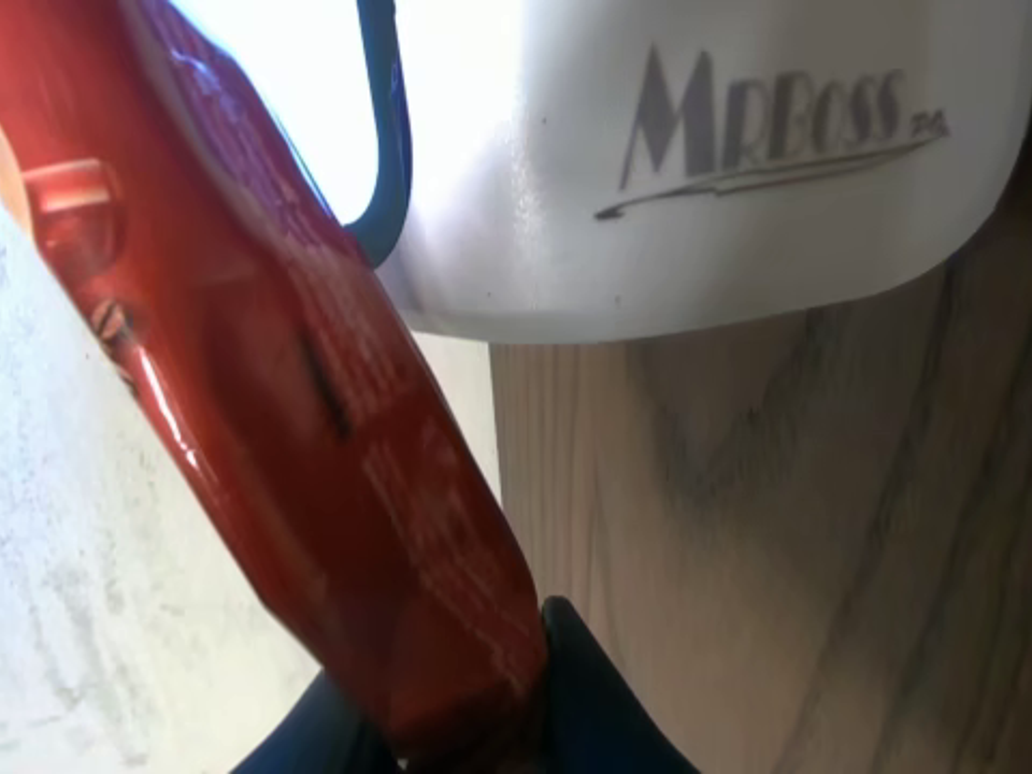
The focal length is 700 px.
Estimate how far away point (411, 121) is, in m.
0.07
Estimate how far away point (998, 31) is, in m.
0.07
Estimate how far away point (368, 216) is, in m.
0.08
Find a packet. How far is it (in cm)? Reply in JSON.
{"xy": [205, 259], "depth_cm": 5.2}
